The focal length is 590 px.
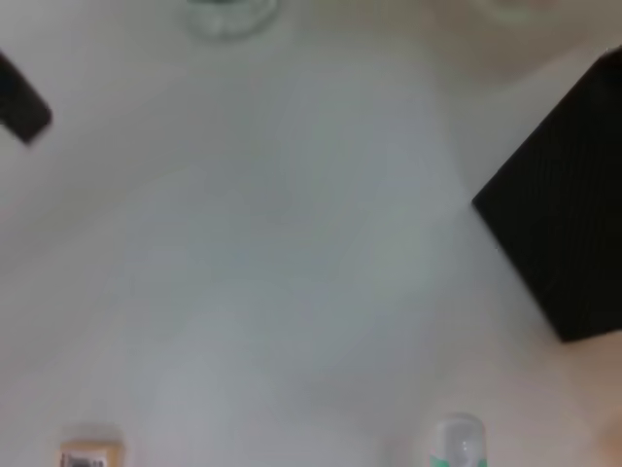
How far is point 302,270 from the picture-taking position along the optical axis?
251 millimetres

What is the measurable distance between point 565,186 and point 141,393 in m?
0.175

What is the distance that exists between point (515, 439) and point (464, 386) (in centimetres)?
2.8

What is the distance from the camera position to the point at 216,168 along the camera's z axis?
0.261 metres

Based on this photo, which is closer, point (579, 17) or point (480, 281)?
point (480, 281)

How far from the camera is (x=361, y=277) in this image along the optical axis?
0.825ft

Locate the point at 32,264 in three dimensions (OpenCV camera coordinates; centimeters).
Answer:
(-11.9, 1.2, 24.8)

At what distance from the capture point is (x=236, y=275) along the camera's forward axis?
0.250 meters

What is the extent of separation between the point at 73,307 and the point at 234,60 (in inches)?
5.14

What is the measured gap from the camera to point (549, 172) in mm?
194

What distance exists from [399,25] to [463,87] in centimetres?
4.3

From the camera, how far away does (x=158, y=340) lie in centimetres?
24.2

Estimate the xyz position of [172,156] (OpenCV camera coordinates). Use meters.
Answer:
(-0.064, -0.035, 0.262)

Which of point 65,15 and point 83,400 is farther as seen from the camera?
point 65,15

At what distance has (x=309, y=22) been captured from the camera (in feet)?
0.923

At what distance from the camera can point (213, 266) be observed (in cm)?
25.0

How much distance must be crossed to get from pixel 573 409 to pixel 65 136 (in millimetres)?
245

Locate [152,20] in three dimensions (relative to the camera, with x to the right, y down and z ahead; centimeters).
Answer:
(-7.8, -10.0, 27.8)

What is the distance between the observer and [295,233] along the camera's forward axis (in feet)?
0.837

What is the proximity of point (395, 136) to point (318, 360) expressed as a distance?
0.106 meters

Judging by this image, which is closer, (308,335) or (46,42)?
(308,335)
